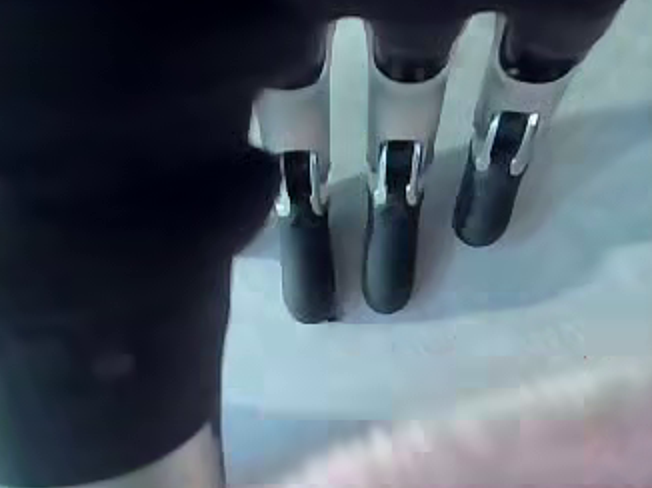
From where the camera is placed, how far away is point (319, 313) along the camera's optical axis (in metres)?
0.172

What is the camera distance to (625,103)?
0.167 m

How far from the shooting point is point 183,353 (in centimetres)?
6.4

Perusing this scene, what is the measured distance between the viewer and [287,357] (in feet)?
0.582

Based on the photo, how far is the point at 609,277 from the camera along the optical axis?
169 mm

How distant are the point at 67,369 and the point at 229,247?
0.020 m

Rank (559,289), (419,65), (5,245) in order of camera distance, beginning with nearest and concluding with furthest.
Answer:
(5,245), (419,65), (559,289)

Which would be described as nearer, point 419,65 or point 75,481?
point 75,481

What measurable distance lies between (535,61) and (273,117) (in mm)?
57

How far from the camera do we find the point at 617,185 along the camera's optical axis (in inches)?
6.66

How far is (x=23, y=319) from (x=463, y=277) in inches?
5.44

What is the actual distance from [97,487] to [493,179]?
0.120 meters

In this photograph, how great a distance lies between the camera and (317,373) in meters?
0.176

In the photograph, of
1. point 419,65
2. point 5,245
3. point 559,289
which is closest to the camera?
point 5,245

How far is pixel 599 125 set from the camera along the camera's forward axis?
16.8cm

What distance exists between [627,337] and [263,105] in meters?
0.113

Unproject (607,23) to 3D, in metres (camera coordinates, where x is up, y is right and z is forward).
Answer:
(0.029, 0.038, 0.089)

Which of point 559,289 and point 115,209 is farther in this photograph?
point 559,289

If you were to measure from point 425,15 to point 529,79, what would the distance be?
0.065 metres

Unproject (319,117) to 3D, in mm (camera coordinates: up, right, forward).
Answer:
(29, -2, 148)

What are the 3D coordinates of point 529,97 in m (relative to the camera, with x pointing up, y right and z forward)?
(0.030, 0.042, 0.135)

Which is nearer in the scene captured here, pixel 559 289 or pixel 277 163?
pixel 277 163

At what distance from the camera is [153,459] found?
67 millimetres
